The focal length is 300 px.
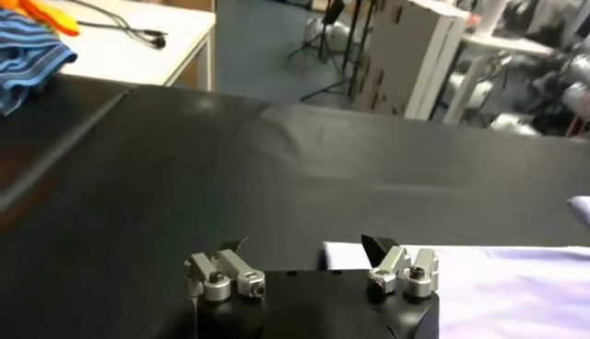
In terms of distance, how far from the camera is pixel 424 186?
38.2cm

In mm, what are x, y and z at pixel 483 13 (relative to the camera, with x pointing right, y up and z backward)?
(743, 621, -1186)

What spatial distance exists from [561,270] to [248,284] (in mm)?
306

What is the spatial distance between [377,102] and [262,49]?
2144 millimetres

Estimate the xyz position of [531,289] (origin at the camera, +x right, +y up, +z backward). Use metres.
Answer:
(0.207, -0.104, -0.263)

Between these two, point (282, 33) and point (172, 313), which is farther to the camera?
point (282, 33)

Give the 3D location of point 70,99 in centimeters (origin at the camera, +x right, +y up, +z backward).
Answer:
(-31.6, 9.9, -42.1)

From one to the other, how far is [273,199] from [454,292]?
187mm

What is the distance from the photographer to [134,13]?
32.65 inches

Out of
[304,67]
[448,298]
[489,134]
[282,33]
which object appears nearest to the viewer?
[448,298]

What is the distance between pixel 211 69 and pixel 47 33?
65.6 centimetres

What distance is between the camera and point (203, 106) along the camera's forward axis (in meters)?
0.459

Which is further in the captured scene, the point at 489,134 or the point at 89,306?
the point at 489,134

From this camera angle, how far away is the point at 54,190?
29.2cm

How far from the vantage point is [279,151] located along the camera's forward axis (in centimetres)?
39.4

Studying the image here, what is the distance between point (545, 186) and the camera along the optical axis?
0.420m

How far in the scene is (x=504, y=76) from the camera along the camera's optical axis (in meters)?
3.647

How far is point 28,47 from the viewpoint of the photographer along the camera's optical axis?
396mm

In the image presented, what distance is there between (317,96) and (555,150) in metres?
2.100

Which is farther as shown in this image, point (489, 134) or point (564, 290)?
point (489, 134)

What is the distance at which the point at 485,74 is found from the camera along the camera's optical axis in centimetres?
196.4

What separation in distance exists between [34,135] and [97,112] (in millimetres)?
77

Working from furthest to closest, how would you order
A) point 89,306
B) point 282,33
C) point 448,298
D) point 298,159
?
point 282,33 → point 298,159 → point 448,298 → point 89,306
